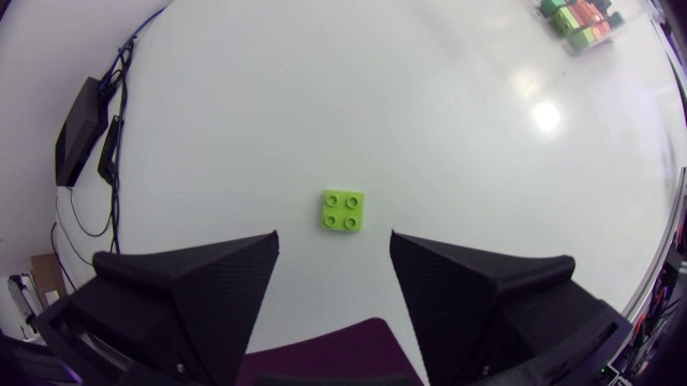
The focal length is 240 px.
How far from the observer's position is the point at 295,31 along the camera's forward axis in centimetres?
23.2

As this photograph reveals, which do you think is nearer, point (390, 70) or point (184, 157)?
point (390, 70)

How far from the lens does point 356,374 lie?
193 millimetres

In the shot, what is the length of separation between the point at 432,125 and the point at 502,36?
0.153m

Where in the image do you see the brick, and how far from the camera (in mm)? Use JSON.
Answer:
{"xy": [342, 210], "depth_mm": 202}

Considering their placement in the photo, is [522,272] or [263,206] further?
[263,206]

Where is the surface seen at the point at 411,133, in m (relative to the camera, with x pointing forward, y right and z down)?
(0.204, 0.069, -0.037)

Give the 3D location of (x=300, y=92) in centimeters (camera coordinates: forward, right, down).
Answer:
(22.5, -3.2, -8.0)

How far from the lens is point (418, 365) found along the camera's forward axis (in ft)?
0.608

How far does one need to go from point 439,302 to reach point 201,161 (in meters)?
0.258

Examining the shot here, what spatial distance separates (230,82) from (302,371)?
33.4 centimetres

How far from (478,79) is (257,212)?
253mm

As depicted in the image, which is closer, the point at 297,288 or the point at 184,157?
the point at 297,288

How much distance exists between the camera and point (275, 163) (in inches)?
8.82

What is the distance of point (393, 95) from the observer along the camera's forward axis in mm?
209

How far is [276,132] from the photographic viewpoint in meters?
0.226

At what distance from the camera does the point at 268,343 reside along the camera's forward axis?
0.214m

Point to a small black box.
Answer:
(82, 128)

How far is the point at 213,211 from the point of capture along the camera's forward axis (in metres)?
0.234
